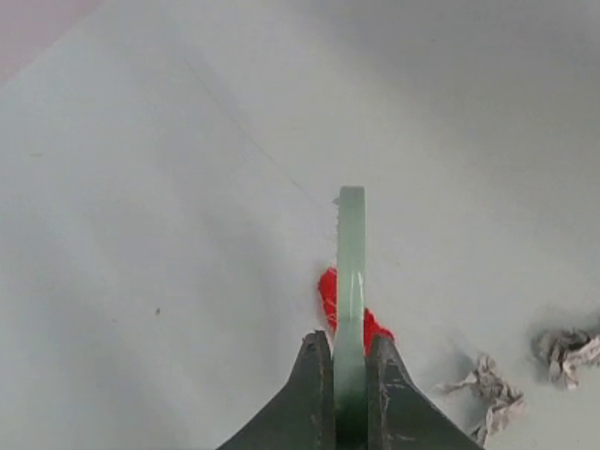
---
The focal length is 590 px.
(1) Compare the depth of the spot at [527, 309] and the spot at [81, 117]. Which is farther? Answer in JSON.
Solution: {"result": "spot at [81, 117]"}
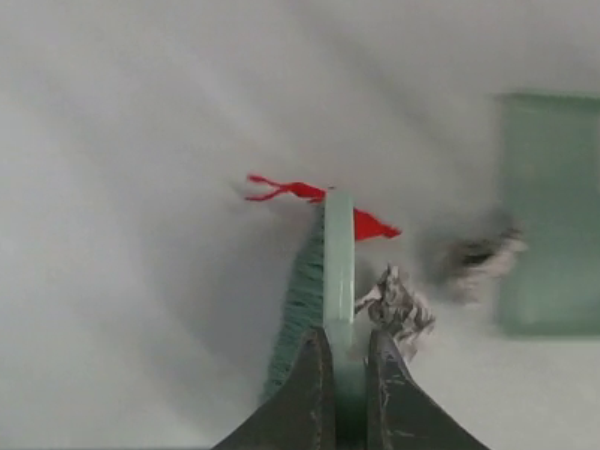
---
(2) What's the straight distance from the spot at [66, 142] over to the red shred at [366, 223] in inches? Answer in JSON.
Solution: {"result_in": 6.1}
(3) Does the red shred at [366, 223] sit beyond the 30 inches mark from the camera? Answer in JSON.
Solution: {"result": false}
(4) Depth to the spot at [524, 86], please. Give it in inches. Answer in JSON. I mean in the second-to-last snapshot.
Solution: {"result_in": 16.7}
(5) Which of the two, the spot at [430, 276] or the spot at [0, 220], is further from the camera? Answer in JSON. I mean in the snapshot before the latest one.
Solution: {"result": "spot at [0, 220]"}
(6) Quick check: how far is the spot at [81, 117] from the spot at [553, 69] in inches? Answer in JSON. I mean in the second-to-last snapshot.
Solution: {"result_in": 14.8}
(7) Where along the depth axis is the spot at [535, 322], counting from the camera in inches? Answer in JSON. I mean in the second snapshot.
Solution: {"result_in": 12.6}
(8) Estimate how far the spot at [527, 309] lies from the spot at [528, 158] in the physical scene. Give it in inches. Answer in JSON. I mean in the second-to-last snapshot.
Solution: {"result_in": 4.3}
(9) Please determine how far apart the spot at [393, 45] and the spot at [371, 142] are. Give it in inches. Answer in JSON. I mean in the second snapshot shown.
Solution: {"result_in": 2.3}
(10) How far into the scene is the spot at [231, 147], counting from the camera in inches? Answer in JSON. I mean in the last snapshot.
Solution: {"result_in": 12.3}
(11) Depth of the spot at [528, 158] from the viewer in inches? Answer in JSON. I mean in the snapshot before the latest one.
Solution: {"result_in": 16.2}
